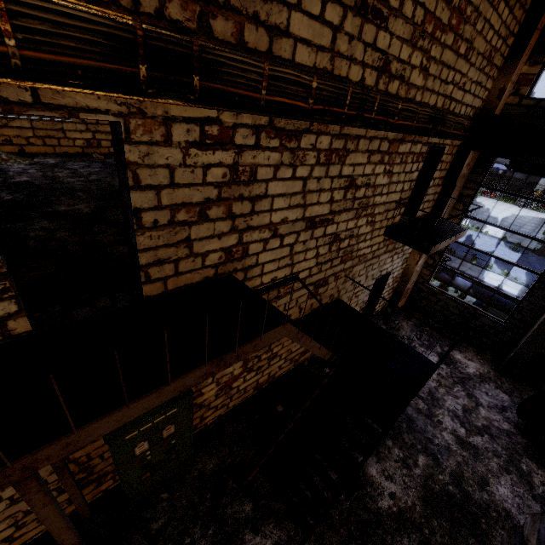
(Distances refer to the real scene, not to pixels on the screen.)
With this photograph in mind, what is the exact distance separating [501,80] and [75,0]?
10559 mm

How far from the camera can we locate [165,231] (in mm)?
3521

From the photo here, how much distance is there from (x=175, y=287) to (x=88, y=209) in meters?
3.71

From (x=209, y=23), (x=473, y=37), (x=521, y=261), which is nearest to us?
(x=209, y=23)

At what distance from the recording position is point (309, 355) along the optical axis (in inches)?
352

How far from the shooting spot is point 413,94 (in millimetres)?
5660

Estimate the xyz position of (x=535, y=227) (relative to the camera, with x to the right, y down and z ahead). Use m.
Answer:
(28.35, -4.82, 29.41)

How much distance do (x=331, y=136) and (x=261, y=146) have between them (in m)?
1.54

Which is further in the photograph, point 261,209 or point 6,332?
point 261,209

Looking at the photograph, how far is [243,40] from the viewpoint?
3.03m

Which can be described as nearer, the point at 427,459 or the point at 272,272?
the point at 272,272

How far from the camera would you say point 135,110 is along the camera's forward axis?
8.84 ft

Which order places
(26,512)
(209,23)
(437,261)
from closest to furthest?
(209,23) → (26,512) → (437,261)

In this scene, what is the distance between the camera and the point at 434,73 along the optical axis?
579 cm

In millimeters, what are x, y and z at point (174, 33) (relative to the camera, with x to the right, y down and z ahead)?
(-919, -2231, 2545)

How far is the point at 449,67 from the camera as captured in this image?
6.05m

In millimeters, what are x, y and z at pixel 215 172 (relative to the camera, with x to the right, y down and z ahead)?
(-745, -1316, 3584)

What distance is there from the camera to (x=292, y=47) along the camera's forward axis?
3441mm

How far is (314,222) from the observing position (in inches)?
219

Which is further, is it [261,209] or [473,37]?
[473,37]

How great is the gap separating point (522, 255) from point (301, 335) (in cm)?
2564

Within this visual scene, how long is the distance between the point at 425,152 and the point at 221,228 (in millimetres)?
6353

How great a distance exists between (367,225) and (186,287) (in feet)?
16.6
